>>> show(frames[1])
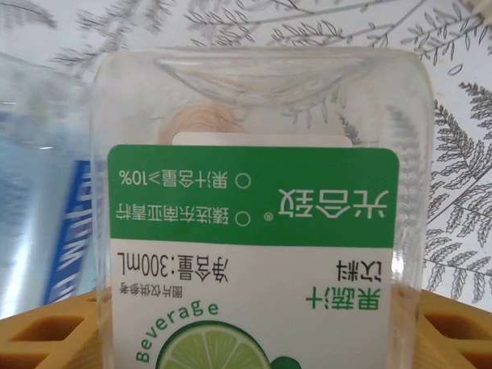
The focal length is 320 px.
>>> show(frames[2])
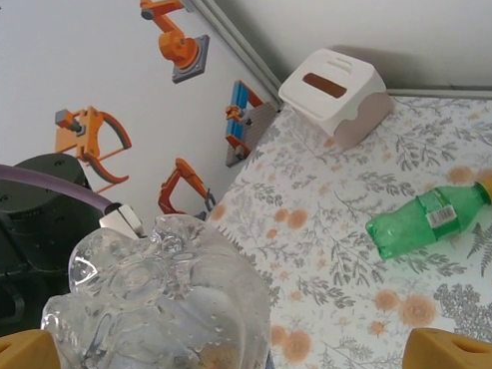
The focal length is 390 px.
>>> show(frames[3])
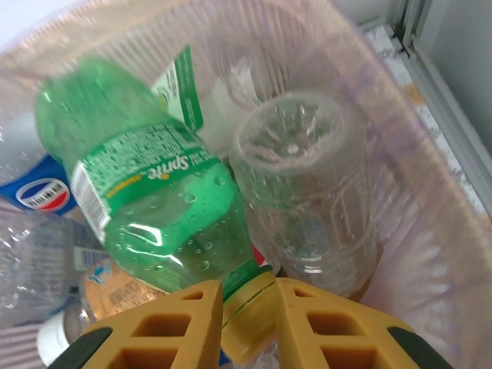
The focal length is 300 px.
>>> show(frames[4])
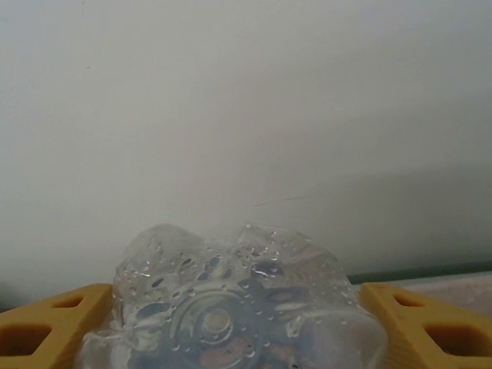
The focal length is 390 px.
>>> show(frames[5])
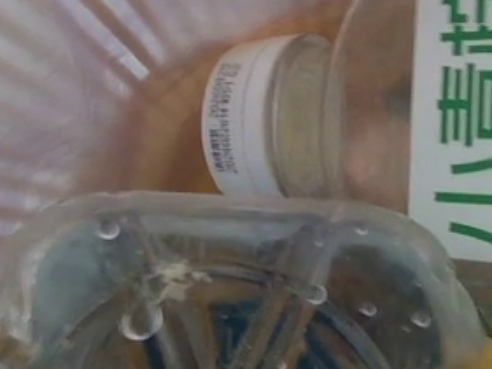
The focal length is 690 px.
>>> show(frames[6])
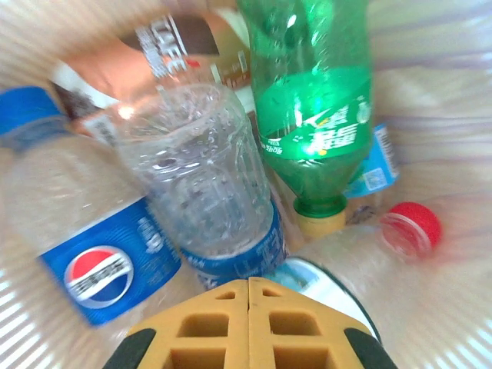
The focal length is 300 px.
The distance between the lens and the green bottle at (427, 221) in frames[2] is 18.8 inches.
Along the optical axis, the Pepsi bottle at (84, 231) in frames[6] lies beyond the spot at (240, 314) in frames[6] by 2.5 inches.
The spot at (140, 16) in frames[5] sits 4.7 inches from the camera.
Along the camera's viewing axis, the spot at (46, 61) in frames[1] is 5.7 inches out.
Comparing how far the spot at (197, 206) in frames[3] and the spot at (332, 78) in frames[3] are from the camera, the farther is the spot at (332, 78) in frames[3].
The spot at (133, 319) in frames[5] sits 3.0 inches from the camera.
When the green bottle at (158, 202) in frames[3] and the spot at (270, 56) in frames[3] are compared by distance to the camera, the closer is the green bottle at (158, 202) in frames[3].
